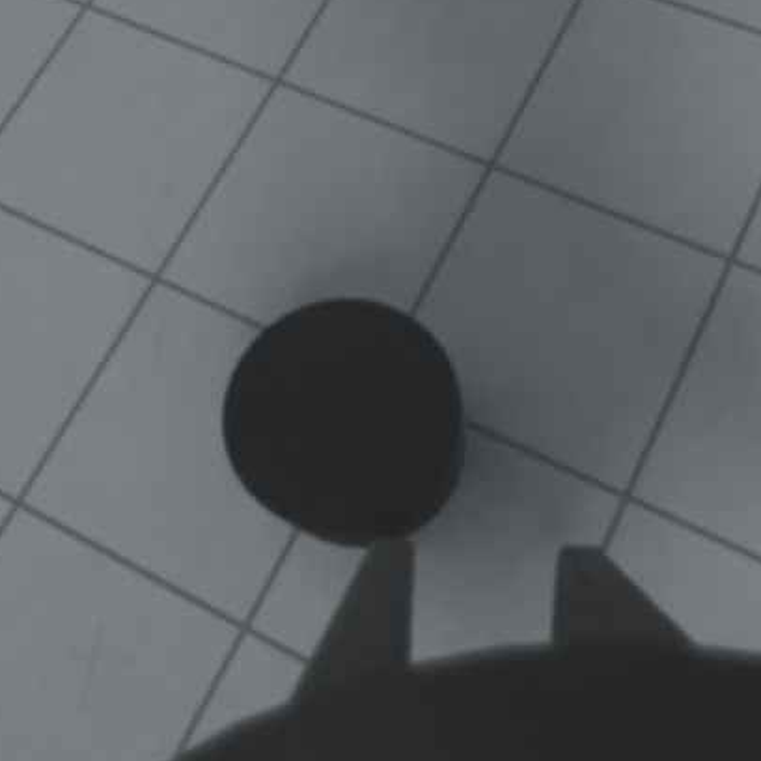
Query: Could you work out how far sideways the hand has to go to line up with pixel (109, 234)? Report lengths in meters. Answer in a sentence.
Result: In the left-right direction, pixel (109, 234) is displaced from the claw by 0.069 m left.
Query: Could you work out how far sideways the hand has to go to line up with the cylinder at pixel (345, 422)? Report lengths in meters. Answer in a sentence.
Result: In the left-right direction, the cylinder at pixel (345, 422) is displaced from the claw by 0.020 m left.
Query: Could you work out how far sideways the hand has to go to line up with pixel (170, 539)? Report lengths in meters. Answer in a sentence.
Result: In the left-right direction, pixel (170, 539) is displaced from the claw by 0.051 m left.
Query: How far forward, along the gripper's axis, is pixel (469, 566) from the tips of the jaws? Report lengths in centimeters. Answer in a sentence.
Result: Along where the gripper points, the separation between its tips and pixel (469, 566) is 2.1 cm.
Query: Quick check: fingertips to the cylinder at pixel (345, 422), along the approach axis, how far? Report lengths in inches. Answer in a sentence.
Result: The axial distance from the jaws to the cylinder at pixel (345, 422) is 0.5 in.
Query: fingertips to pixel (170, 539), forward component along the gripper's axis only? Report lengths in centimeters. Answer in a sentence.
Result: Measured along the approach axis, the fingertips are short of pixel (170, 539) by 2.7 cm.
